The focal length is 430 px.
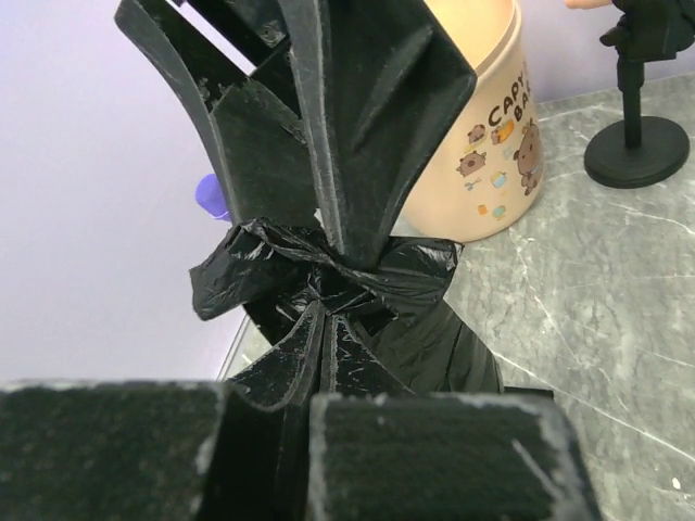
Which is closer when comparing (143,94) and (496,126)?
(496,126)

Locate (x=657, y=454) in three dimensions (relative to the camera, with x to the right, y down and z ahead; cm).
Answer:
(27.3, 16.7, 36.8)

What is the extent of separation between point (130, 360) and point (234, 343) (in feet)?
0.58

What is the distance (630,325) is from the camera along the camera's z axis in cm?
43.3

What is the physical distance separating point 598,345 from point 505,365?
0.316 ft

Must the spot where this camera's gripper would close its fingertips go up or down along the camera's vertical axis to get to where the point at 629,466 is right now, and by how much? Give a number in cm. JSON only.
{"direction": "down", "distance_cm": 16.3}

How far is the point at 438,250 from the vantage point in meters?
0.14

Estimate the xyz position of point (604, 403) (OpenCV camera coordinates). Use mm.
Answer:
(251, 136, 408)

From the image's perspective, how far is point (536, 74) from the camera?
2.161 feet

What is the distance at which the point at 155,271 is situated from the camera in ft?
2.05

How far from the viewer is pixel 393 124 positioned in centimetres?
13.6

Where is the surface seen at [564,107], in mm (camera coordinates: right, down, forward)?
(329, -234, 636)

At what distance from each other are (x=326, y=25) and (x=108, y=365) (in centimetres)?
59.2

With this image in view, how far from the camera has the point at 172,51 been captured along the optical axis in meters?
0.16

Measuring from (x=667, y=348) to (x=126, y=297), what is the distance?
644mm

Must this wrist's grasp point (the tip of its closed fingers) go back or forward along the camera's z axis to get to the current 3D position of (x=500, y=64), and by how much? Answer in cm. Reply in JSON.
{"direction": "forward", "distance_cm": 24.5}

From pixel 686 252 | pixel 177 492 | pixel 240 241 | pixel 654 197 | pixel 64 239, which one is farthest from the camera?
pixel 64 239

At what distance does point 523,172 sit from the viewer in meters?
0.51

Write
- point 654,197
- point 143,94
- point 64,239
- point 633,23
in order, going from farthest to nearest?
point 143,94
point 64,239
point 654,197
point 633,23

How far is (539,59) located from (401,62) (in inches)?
24.66

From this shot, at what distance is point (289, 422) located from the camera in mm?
50

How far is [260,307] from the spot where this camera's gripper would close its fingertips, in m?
0.03

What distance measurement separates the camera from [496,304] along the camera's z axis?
20.55 inches

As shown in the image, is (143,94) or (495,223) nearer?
(495,223)

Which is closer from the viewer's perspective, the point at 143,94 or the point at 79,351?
the point at 79,351

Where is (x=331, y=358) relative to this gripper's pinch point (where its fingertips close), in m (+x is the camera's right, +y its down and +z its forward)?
(0.003, 0.004, -0.055)

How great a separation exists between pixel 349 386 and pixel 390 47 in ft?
0.36
